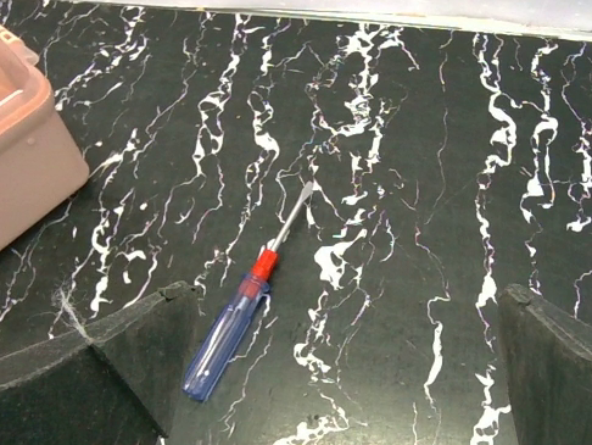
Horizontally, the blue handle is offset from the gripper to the left.
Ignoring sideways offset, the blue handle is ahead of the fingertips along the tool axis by 8.3 cm.
